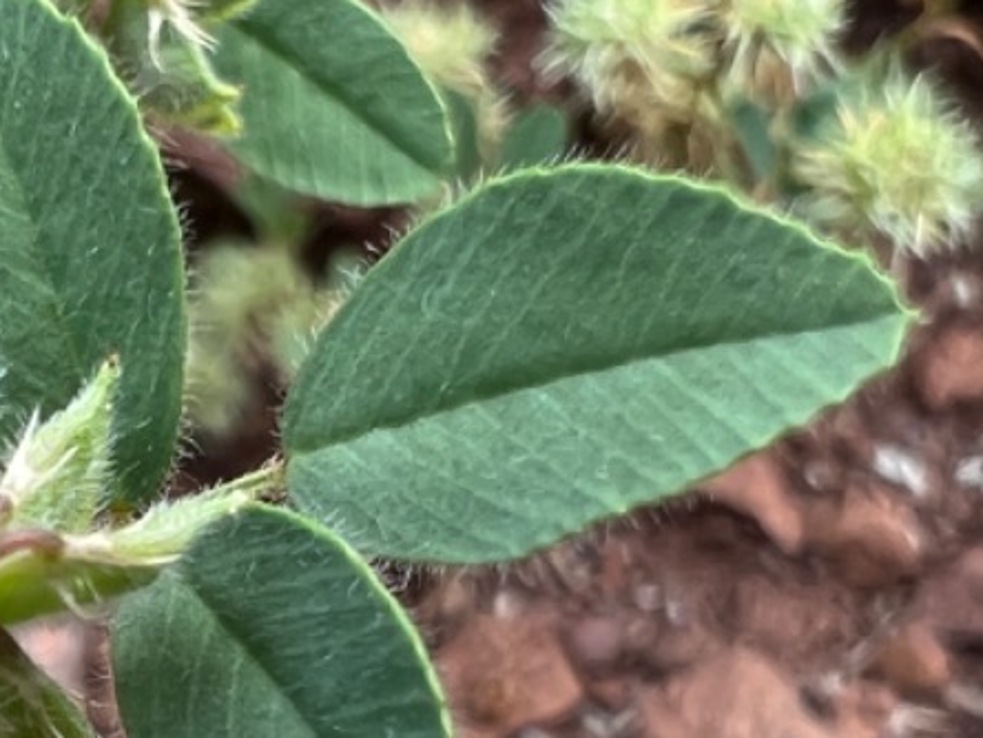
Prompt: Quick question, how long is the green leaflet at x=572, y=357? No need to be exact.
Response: Roughly 19 millimeters.

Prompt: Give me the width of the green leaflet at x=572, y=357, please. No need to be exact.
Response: The green leaflet at x=572, y=357: about 11 millimeters.

